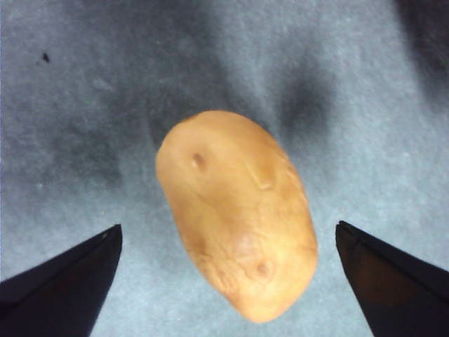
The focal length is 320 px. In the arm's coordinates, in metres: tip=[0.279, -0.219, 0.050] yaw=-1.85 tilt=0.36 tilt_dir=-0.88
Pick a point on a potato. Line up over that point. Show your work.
Potato: at (238, 211)
Going straight down, the gripper lands at: (229, 233)
Error right in the image ≈ 0.001 m
Error up in the image ≈ 0.013 m
Image right, in the arm's axes = (cos(yaw), sin(yaw)) = (cos(-1.85), sin(-1.85)) = (-0.276, -0.961)
Image up, in the arm's axes = (-sin(yaw), cos(yaw)) = (0.961, -0.276)
Move = error right × image right + error up × image up = 0.001 × (-0.276, -0.961) + 0.013 × (0.961, -0.276) = (0.012, -0.005) m
New position = tip + move = (0.279, -0.219) + (0.012, -0.005) = (0.291, -0.224) m
Length of the move = √(0.012² + (-0.005)²) = 0.013 m
Lined up to begin with (within 0.02 m)? 0.013 < 0.02, so yes
